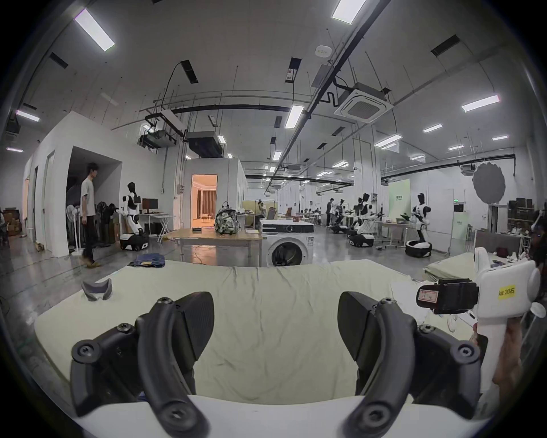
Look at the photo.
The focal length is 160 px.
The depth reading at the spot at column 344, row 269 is 1.10 meters.
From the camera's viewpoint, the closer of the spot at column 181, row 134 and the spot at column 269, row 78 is the spot at column 269, row 78.
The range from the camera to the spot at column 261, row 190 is 8.34 meters.
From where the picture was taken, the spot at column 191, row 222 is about 6.16 meters away.
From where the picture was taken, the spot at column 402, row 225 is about 3.65 meters away.
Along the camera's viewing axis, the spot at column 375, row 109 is 2.52 meters out.
